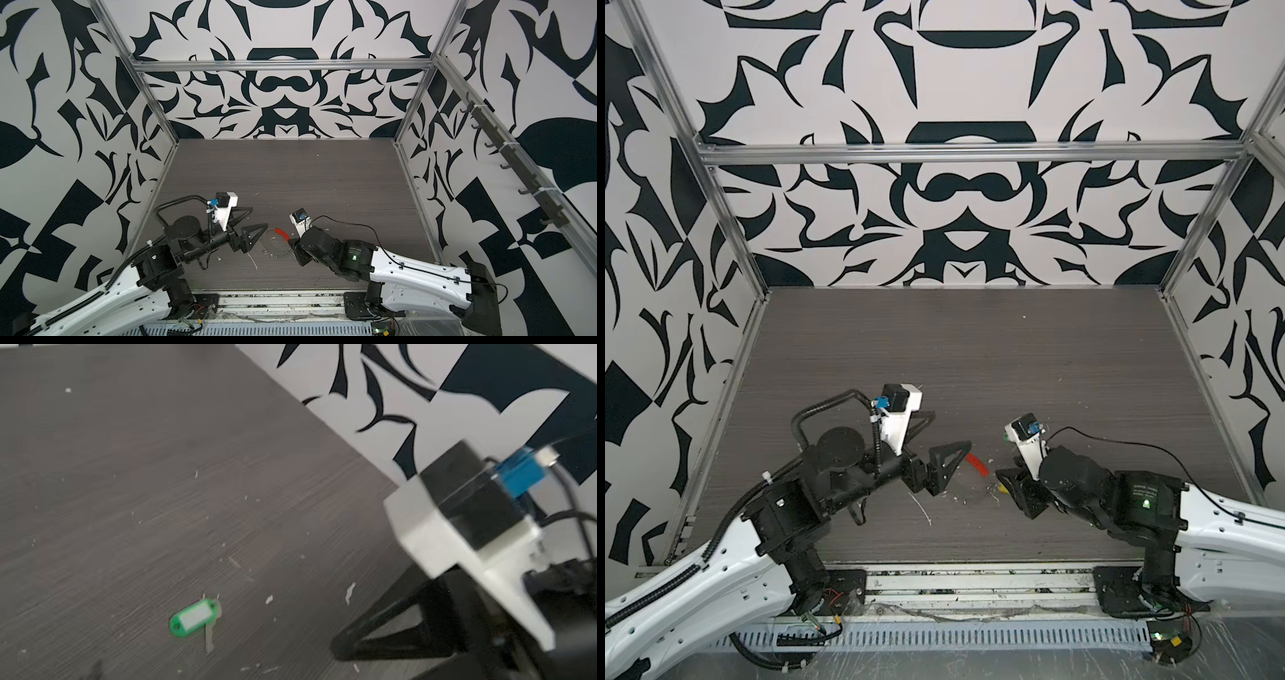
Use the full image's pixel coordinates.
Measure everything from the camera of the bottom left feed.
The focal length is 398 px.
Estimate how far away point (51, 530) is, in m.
0.40
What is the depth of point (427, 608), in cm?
23.8
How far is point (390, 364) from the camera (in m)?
0.75
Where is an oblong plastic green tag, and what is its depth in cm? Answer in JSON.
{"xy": [193, 618], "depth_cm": 38.8}
